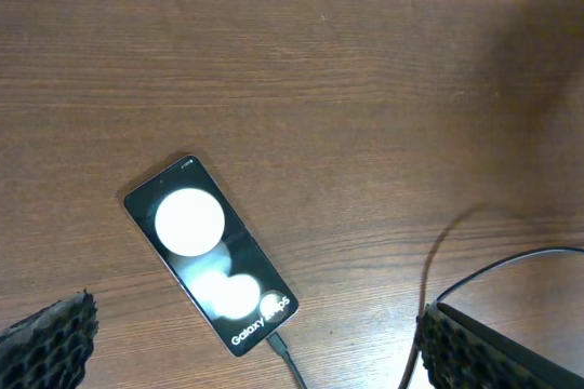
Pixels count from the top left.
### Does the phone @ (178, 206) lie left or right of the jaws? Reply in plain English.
Left, that's it.

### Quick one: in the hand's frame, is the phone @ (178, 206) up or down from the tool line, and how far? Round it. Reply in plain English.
Shift 0.06 m down.

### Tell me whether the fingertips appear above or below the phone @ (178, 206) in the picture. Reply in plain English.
The fingertips appear below the phone @ (178, 206) in the picture.

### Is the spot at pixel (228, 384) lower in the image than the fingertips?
Yes.

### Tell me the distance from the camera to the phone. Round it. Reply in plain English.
0.29 m or so.

